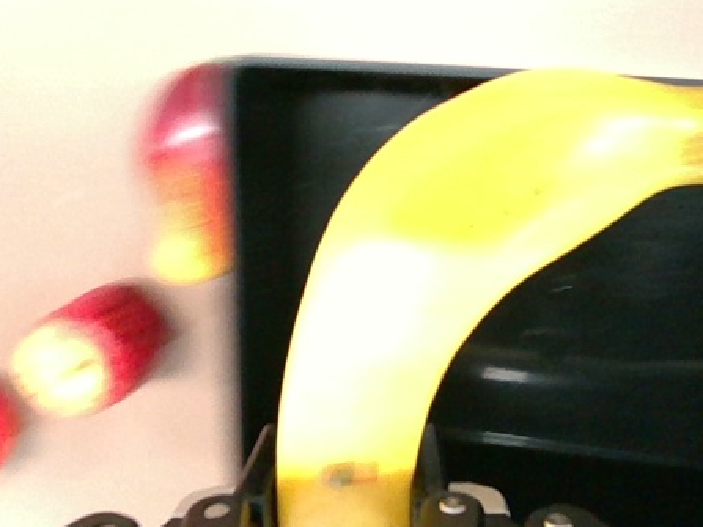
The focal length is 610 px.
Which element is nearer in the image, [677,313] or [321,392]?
[321,392]

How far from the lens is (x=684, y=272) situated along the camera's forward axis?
32.3cm

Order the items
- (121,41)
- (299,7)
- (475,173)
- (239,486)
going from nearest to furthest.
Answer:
(475,173), (239,486), (299,7), (121,41)

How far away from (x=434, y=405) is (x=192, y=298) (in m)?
0.167

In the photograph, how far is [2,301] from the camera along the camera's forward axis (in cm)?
42.7

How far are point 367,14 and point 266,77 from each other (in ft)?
0.254

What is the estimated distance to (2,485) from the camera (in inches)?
19.29

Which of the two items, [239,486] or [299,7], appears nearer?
[239,486]

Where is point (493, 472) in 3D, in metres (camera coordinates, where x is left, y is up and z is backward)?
(-0.084, -0.123, -0.361)

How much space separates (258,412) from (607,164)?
0.246m

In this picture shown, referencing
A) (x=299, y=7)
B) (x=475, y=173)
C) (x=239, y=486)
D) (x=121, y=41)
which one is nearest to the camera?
(x=475, y=173)

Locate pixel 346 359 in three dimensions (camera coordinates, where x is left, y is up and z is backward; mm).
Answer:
(1, -18, -120)

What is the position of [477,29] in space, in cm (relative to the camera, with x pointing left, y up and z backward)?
(-6.5, 12.0, -30.3)

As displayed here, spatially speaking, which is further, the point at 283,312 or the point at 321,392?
the point at 283,312

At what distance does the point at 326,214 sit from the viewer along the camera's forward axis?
13.97 inches

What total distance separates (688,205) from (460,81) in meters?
0.139

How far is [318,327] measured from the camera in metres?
0.123

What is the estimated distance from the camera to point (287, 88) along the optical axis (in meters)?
0.311

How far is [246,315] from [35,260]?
199 millimetres

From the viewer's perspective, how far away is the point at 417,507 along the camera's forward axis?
0.423ft

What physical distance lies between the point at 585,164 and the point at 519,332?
0.851ft

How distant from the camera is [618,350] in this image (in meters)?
0.347

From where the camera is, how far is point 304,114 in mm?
334
